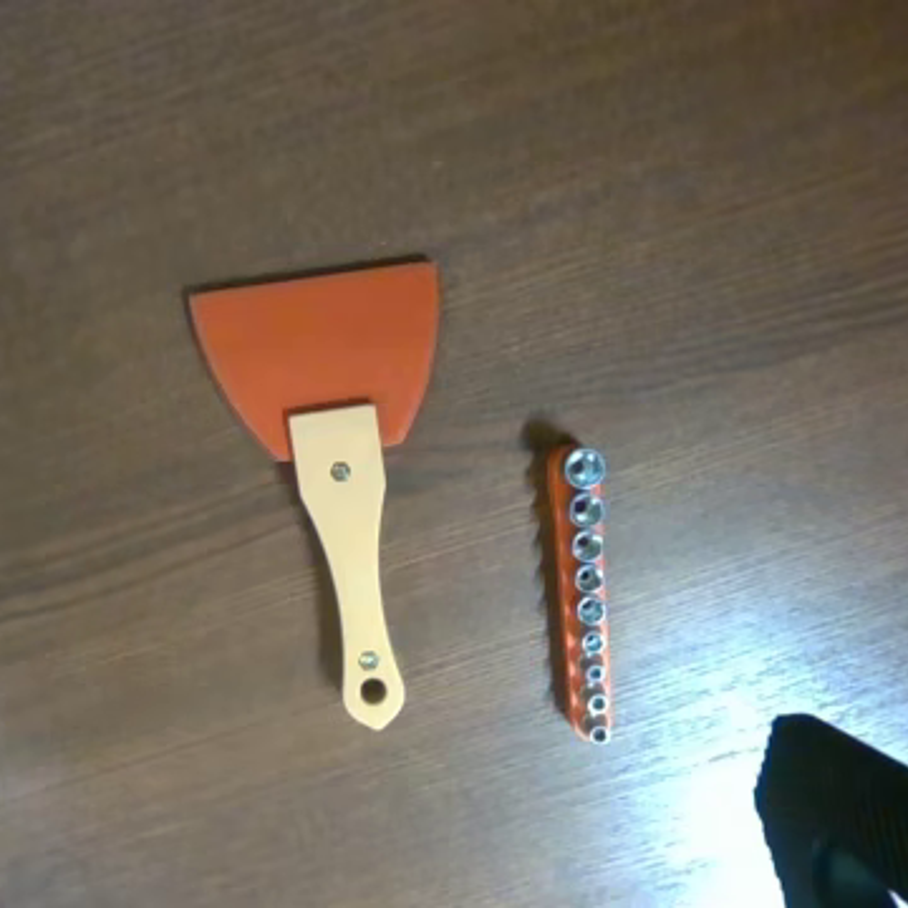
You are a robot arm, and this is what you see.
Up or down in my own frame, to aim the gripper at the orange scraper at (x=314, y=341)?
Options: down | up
down
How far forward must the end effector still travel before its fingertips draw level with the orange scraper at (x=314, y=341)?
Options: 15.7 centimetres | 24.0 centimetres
24.0 centimetres
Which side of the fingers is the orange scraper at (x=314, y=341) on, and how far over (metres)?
left 0.020 metres
